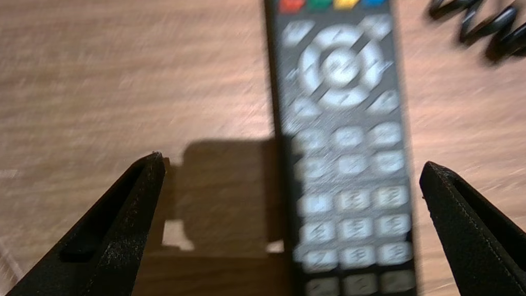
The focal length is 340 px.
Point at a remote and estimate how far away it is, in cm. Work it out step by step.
Position in the image: (341, 134)
Edge pixels: (284, 176), (408, 165)
Span in the image = √((408 - 284)² + (176 - 165)²) = 124 px
Real span ≈ 4.8 cm
Depth = focal length × real span / span in the image = 340 × 4.8 / 124 = 13.2 cm
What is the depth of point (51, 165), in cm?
14.1
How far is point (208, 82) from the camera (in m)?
0.144
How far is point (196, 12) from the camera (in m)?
0.144
